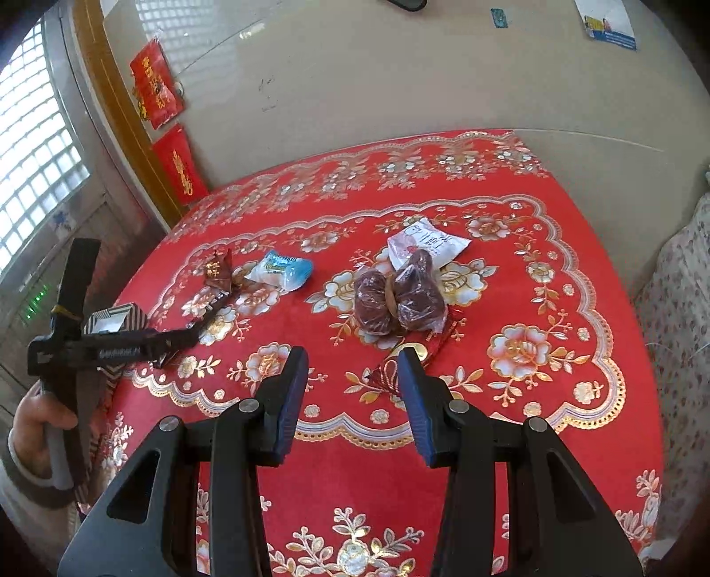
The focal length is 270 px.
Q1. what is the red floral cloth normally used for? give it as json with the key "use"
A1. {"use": "covering a table"}

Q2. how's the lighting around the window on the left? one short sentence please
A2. the window is very bright and looks washed out.

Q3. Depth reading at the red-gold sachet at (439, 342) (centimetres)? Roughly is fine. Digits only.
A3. 19

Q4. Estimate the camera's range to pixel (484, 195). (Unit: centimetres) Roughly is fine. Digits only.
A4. 30

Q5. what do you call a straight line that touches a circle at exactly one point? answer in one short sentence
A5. it's called a tangent.

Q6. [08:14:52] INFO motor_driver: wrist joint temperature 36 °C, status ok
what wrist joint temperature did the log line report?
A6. 36 °c

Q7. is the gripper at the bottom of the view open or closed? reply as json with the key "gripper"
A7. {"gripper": "open"}

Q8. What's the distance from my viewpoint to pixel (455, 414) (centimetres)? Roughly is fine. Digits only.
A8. 7

